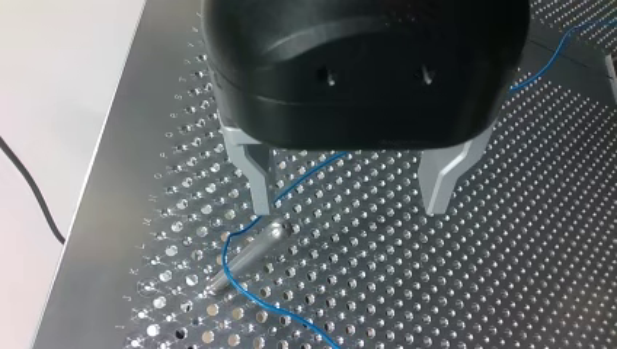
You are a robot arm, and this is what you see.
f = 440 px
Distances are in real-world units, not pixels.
Going straight from point (304, 253) to point (202, 294) covers 95 mm.
The Euclidean distance from point (210, 297) to point (576, 112) measures 594 mm.
In camera coordinates, point (576, 112) has a depth of 653 mm.
A string stretched from point (38, 233) to point (494, 173) would measure 468 mm.
